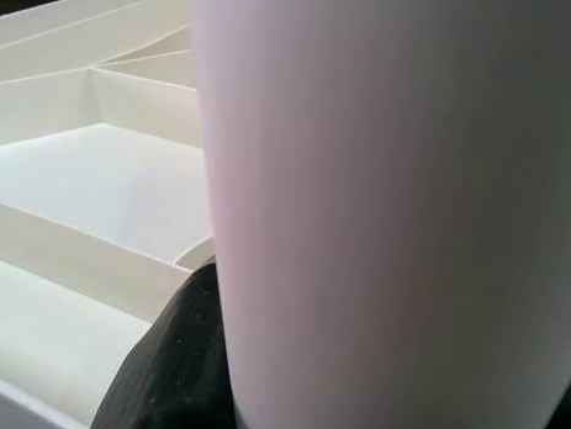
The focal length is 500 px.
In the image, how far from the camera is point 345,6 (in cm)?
4.5

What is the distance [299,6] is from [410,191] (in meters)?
0.021

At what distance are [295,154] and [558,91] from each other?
1.01 inches

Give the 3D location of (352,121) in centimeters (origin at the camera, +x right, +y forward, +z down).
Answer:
(0.7, 4.9, -0.9)

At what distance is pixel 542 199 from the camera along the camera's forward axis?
0.048 meters

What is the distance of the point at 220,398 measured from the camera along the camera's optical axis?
0.059 metres

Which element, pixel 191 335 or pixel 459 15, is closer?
pixel 459 15

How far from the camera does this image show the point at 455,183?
4.8 cm

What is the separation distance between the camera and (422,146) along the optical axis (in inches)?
1.87

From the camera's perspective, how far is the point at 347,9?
4.5 cm

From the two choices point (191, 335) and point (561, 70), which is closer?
point (561, 70)

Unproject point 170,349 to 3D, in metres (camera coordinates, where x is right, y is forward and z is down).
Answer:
(-0.014, 0.063, 0.017)

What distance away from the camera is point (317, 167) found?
0.173 ft

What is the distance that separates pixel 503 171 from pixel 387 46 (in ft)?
0.053

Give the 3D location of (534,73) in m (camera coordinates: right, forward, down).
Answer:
(0.022, 0.042, -0.012)

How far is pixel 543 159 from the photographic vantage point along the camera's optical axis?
4.6cm

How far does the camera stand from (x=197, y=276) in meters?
0.076

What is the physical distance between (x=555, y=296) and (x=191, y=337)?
1.70 inches

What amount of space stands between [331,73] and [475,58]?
1.3 centimetres
